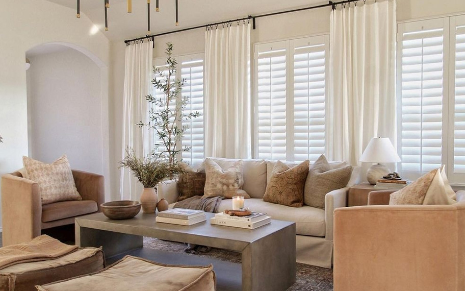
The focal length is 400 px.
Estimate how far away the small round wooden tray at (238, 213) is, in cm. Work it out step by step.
Endpoints: (224, 213), (252, 213)
Actual size: about 20.0 cm
Apparent size = 252 - 224 = 28 px
Distance = focal length * actual size / apparent size = 400 * 20.0 / 28 = 285.7 cm
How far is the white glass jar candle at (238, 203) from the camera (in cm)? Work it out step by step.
Endpoints: (238, 196), (238, 210)
Actual size: about 10.9 cm
Apparent size = 210 - 196 = 14 px
Distance = focal length * actual size / apparent size = 400 * 10.9 / 14 = 311.4 cm
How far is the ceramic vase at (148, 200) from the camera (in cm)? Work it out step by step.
Endpoints: (149, 187), (149, 213)
Actual size: about 22.1 cm
Apparent size = 213 - 187 = 26 px
Distance = focal length * actual size / apparent size = 400 * 22.1 / 26 = 340.0 cm
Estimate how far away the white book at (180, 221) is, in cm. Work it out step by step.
Endpoints: (155, 221), (206, 220)
Actual size: about 38.0 cm
Apparent size = sqrt((206 - 155)^2 + (221 - 220)^2) = 51 px
Distance = focal length * actual size / apparent size = 400 * 38.0 / 51 = 298.0 cm
